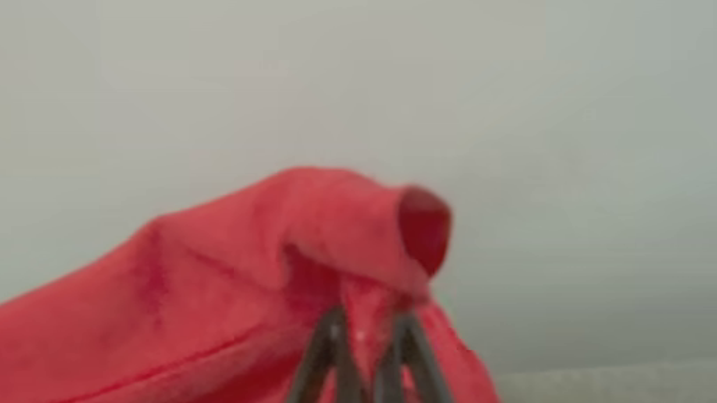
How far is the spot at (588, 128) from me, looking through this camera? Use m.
Roughly 0.328 meters from the viewpoint.
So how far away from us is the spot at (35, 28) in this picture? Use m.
Depth: 0.337 meters.
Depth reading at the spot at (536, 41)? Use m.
Estimated at 0.315 meters.
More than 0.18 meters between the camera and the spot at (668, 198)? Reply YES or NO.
YES
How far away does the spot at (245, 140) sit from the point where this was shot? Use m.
0.349 meters from the camera.
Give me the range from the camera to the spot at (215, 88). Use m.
Approximately 0.340 meters.
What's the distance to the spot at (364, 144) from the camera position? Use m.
Somewhere near 0.342 meters.
